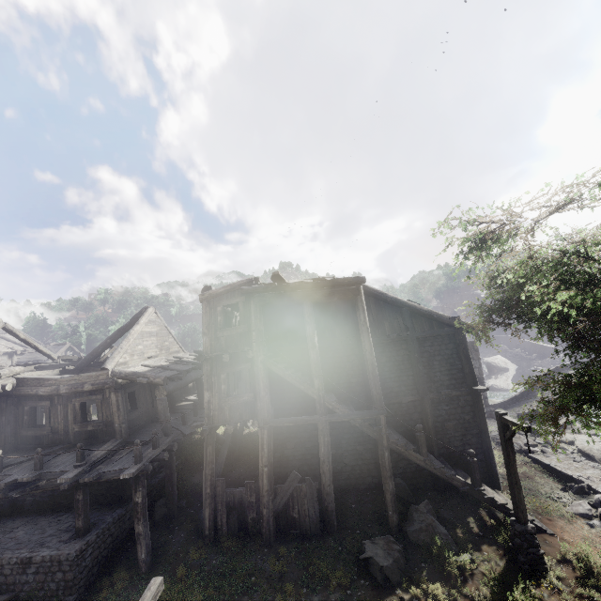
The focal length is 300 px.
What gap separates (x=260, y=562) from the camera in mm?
10438

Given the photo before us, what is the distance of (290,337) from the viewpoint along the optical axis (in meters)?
14.7

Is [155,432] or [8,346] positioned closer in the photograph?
[155,432]

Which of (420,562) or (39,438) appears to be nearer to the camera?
(420,562)

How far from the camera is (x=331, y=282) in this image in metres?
12.4

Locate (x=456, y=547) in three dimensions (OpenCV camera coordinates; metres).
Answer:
(5.50, 8.67, 10.57)

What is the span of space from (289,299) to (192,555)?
32.8ft

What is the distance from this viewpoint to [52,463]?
11.5 metres

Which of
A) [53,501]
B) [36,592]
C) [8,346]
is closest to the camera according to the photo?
[36,592]

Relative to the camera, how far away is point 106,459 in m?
11.8

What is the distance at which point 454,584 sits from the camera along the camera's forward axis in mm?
9258

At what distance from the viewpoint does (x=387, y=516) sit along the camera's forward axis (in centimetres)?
1153

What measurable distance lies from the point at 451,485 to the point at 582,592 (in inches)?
198

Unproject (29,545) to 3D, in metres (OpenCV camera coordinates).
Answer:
(-9.47, 8.55, 10.50)

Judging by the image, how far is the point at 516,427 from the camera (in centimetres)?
955

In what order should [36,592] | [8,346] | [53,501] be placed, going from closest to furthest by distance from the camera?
[36,592] → [53,501] → [8,346]

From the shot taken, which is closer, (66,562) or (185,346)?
(66,562)

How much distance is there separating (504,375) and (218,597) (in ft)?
170

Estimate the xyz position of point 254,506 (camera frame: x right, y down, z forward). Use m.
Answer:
(-1.80, 7.97, 11.62)

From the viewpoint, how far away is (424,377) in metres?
14.3

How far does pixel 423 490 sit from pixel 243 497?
8023 mm

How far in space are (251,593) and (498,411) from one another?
1003 centimetres

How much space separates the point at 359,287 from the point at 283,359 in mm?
5081
